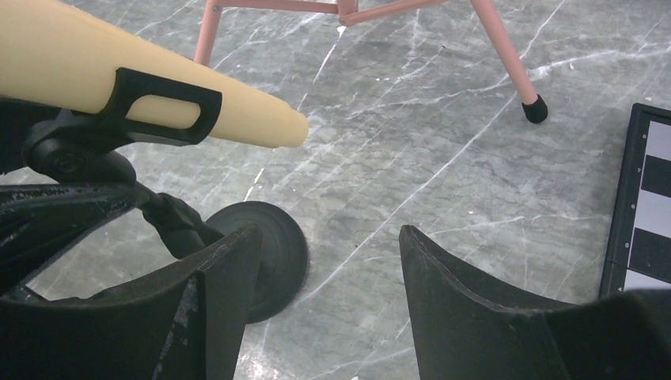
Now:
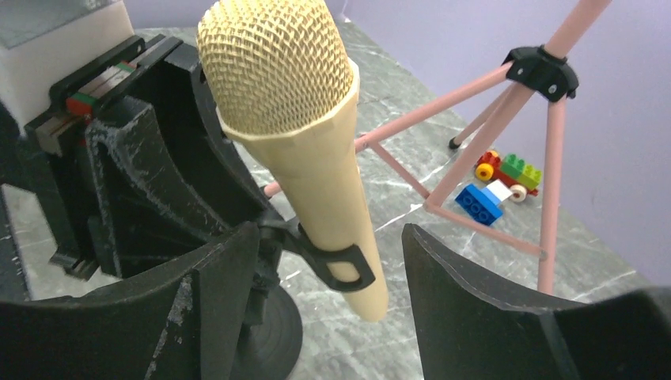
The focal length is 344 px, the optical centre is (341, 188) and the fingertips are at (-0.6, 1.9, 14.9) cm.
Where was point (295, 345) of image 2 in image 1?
[295, 239]
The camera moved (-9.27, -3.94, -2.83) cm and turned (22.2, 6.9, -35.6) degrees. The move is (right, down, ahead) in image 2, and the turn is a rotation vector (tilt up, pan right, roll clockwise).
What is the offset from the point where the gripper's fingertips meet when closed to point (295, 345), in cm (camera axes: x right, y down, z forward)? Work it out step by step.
Match in image 1: (295, 239)
Lens distortion: small
Corrected for the turn = (295, 239) rotated by (-22.2, -6.9, 35.6) degrees = (177, 327)
Disparity in x = 177 - 295 = -118 px
Pixels from centre = 177 - 341 = -164 px
Depth = (focal length * move right - pixels from centre * move ahead) / disparity = (344 * (-9.27) - (-164) * (-2.83)) / (-118) = (-3188.88 - 464.12) / (-118) = -3653 / (-118) = 31.0 cm
Right of the camera = (x - centre x) * depth / focal length = (295 - 341) * 31.0 / 344 = -4.1 cm
Down from the camera = (y - centre y) * depth / focal length = (345 - 188) * 31.0 / 344 = 14.1 cm
Offset = (right, down, depth) - fingertips = (-4.1, 14.1, 31.0) - (-0.6, 1.9, 14.9) = (-3.5, 12.2, 16.1) cm
Between the fingers? no
